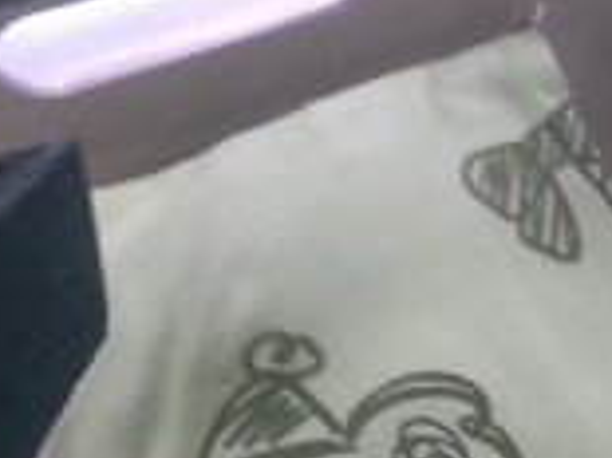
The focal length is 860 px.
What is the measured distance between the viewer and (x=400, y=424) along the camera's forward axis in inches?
6.47

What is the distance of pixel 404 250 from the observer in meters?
0.18

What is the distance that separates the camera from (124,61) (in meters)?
0.19

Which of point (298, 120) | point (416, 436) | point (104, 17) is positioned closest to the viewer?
point (416, 436)

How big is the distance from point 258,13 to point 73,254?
0.11 metres

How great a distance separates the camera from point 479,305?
175mm

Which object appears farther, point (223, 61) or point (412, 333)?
point (223, 61)

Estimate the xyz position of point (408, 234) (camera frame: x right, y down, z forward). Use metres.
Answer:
(0.022, 0.001, 0.179)

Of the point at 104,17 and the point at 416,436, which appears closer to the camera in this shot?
the point at 416,436

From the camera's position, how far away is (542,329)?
6.79 inches

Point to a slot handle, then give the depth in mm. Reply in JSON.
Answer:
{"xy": [187, 5], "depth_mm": 212}

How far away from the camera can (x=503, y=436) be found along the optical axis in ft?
0.54

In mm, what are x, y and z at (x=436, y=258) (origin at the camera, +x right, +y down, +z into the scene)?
(28, 6, 178)

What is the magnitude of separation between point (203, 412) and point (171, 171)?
0.175 ft

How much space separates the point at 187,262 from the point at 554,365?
0.08m

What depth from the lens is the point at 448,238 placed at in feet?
0.59

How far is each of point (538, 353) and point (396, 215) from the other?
4.1 cm

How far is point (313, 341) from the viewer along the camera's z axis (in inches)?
6.64
